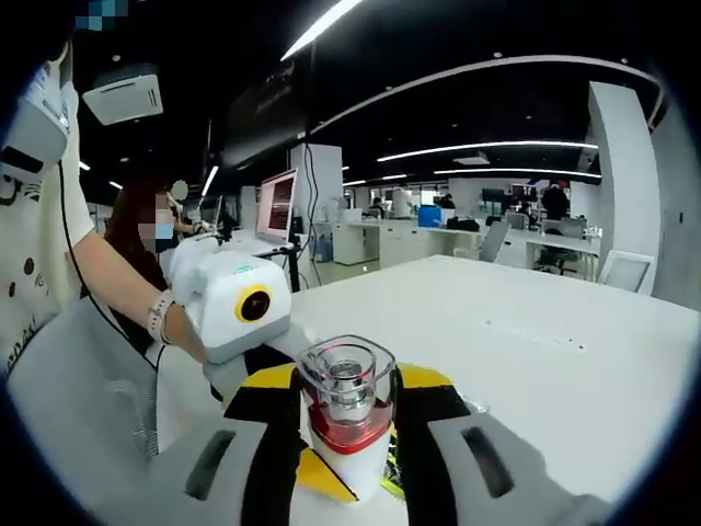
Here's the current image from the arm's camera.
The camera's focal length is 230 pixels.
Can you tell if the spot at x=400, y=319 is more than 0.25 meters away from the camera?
yes
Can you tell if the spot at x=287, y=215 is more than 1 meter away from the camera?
no
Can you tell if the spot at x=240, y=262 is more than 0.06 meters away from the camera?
yes
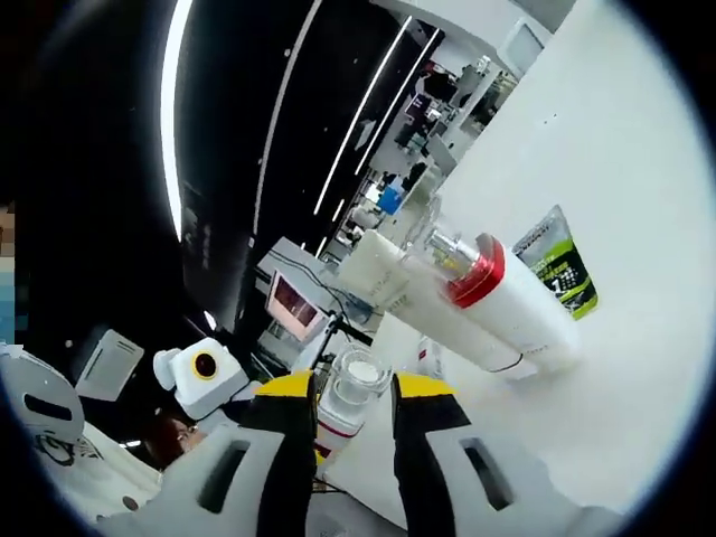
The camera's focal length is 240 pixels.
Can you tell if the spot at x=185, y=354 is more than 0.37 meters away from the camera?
no
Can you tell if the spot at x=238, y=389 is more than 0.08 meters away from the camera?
yes
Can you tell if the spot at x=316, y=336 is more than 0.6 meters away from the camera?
yes
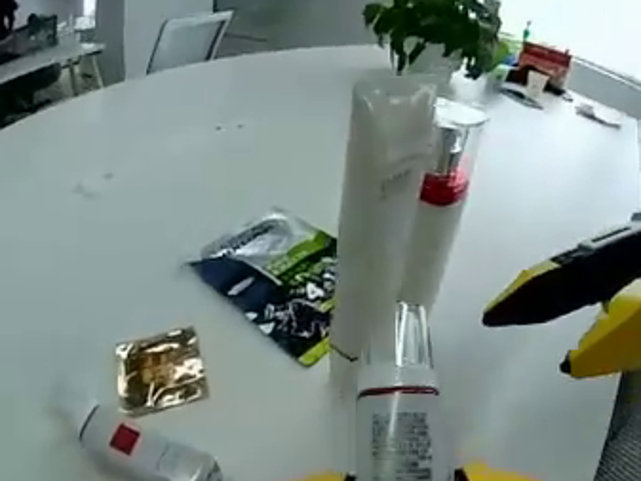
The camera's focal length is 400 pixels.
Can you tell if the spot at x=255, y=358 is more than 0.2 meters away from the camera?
yes
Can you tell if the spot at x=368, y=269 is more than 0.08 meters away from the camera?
yes
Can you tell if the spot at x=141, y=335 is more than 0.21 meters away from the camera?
yes
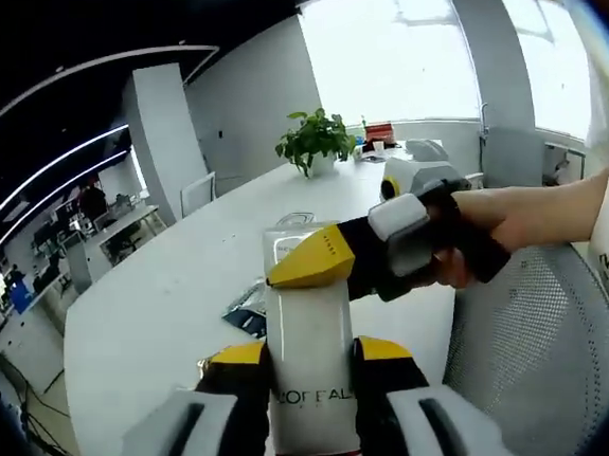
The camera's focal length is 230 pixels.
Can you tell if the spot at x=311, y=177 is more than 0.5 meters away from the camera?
yes
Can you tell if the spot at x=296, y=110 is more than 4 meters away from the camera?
no
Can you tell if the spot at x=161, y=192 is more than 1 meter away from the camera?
yes
